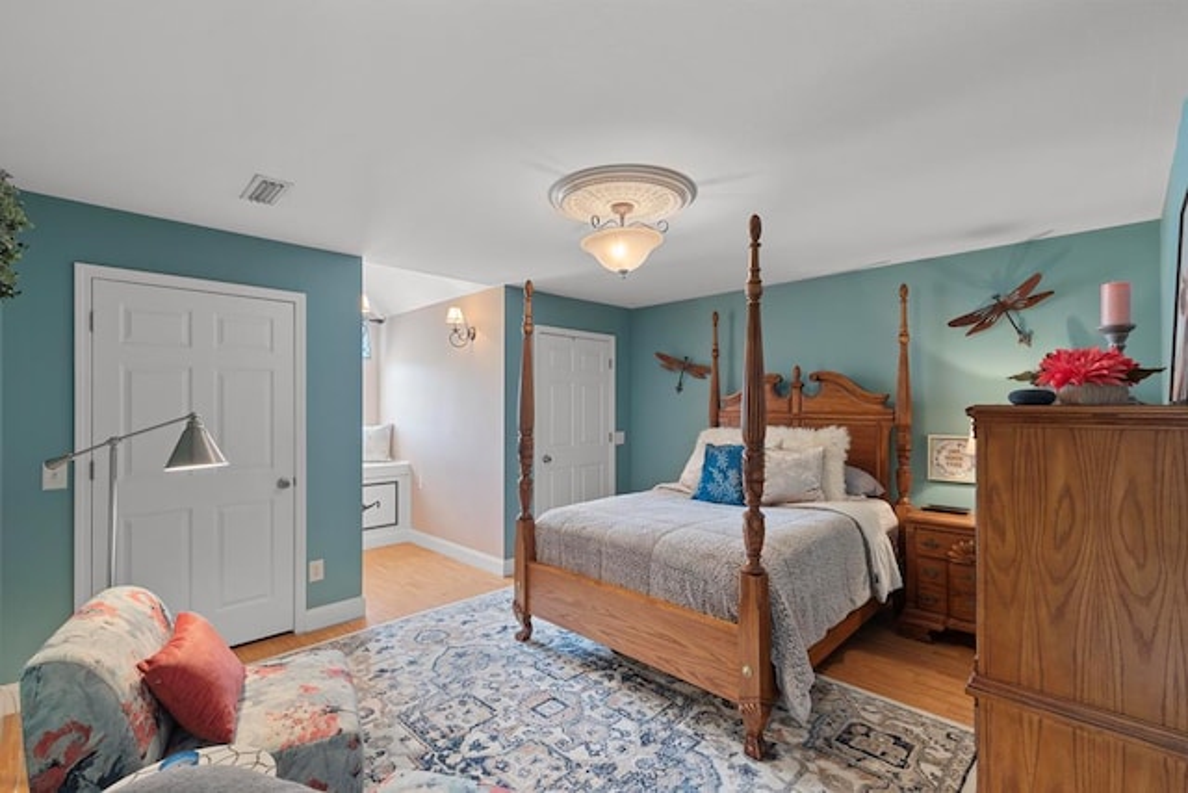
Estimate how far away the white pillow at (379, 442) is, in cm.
564.1
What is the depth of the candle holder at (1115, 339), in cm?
157.2
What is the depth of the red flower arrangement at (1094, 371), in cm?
119.0
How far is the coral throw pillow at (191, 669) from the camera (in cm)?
150.7
